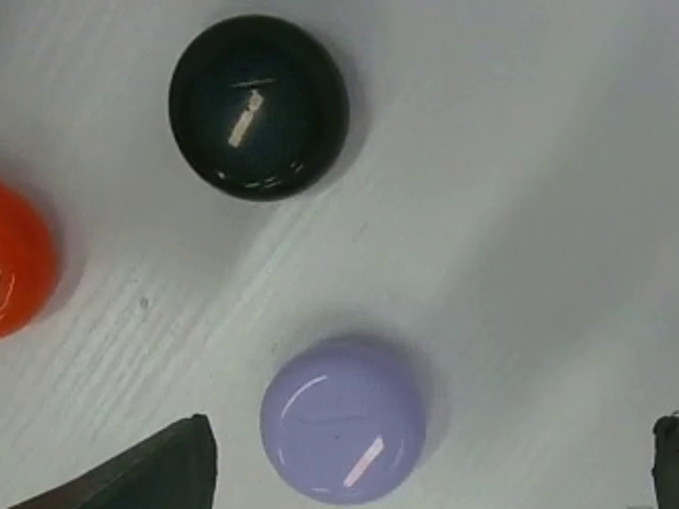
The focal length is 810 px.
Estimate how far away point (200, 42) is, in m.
0.212
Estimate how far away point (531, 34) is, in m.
0.222
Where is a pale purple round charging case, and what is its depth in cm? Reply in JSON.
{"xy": [344, 413], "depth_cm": 22.9}
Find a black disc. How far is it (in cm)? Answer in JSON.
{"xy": [258, 93], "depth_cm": 21.1}
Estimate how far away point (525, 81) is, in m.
0.225
